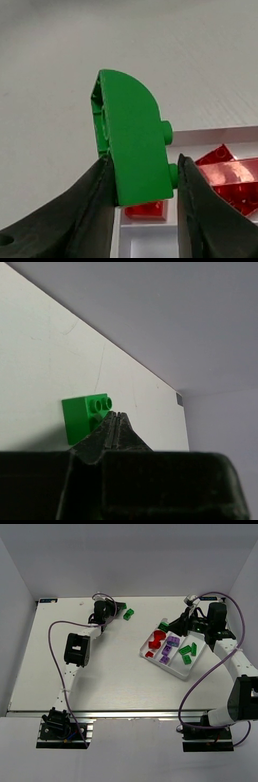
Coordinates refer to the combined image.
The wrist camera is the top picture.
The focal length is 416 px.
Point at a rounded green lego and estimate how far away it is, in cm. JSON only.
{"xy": [133, 133], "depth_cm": 14.1}
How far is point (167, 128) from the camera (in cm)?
14.7
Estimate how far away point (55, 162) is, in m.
0.411
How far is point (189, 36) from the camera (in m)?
0.443
